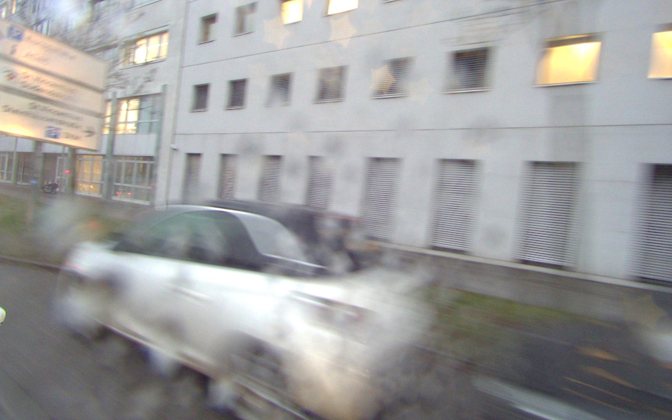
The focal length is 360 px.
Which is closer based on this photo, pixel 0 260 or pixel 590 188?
pixel 0 260

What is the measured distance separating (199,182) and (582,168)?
16.4 metres

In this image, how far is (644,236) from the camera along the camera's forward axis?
9.47m

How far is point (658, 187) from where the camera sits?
938cm

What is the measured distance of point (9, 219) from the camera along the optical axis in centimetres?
985

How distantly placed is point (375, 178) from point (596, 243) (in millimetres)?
7014

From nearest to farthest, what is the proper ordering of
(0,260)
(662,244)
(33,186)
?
(0,260) → (662,244) → (33,186)

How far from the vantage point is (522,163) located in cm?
1059

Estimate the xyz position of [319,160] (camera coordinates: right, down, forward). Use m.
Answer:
(-0.70, -1.93, 14.67)

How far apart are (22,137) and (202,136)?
32.3ft

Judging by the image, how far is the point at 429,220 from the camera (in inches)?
469

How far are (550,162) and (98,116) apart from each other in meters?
13.0

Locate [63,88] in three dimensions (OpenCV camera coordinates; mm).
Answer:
(-7085, -3028, 9405)

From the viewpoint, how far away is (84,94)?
9828mm

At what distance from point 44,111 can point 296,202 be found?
8.37 meters

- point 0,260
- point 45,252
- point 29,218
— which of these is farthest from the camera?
point 29,218

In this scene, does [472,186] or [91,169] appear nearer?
[472,186]

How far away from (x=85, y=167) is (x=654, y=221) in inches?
1223

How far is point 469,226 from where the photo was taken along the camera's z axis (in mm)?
11474

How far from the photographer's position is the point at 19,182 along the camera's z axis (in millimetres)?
33657

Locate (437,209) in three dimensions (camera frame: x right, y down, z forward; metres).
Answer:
(3.45, 0.00, 12.00)

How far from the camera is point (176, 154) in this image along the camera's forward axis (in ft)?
64.1

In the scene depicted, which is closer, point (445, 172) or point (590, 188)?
point (590, 188)
